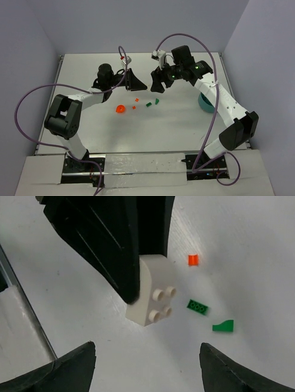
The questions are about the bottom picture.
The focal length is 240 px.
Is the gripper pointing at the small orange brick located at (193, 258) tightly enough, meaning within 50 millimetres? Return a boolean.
False
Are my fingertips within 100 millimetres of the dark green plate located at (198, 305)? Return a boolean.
False
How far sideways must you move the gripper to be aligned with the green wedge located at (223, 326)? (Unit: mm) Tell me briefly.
Approximately 111 millimetres right.
